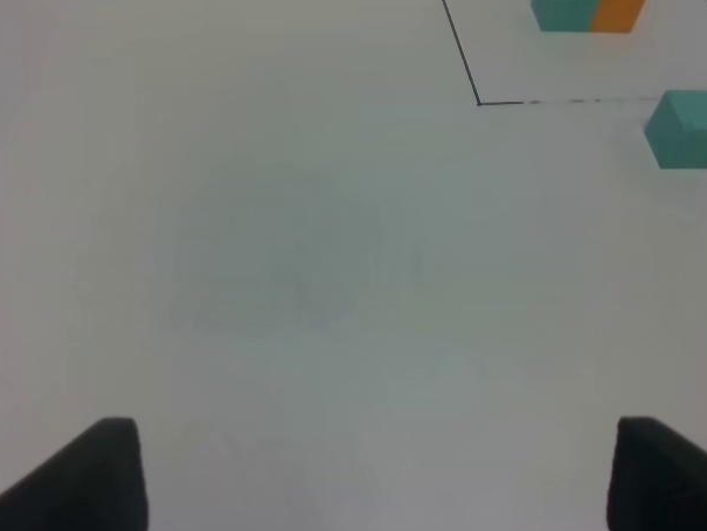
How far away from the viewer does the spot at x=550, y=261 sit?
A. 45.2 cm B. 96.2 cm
A. 45.2 cm
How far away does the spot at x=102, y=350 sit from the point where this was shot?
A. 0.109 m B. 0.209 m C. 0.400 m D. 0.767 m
C. 0.400 m
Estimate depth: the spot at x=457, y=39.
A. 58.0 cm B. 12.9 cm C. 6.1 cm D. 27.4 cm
A. 58.0 cm
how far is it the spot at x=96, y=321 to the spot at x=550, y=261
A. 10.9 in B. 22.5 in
A. 10.9 in
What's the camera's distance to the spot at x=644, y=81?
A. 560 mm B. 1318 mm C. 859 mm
A. 560 mm
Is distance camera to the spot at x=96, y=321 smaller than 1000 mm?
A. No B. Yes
B. Yes
